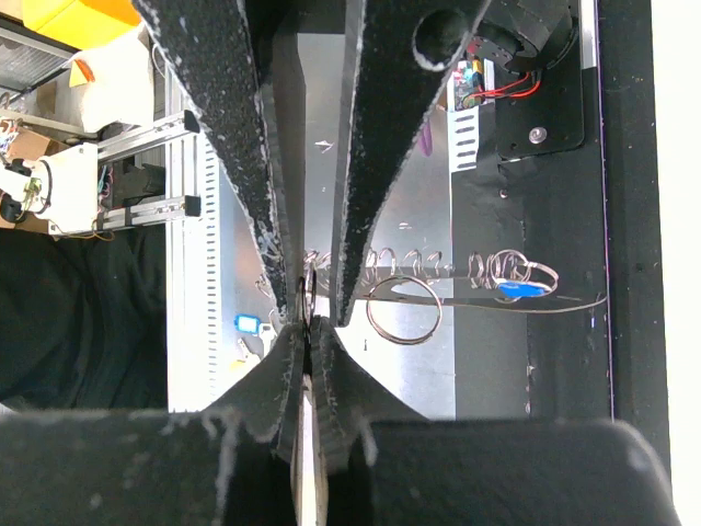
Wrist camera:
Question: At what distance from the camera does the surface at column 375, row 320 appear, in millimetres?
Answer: 510 millimetres.

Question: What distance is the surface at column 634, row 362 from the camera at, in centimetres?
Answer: 38.6 centimetres.

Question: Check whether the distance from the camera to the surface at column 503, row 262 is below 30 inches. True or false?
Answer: True.

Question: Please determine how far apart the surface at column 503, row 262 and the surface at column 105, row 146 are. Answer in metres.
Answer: 0.700 metres.

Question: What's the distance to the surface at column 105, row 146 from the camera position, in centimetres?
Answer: 79.5 centimetres.

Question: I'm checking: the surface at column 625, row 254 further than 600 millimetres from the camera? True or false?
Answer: False.

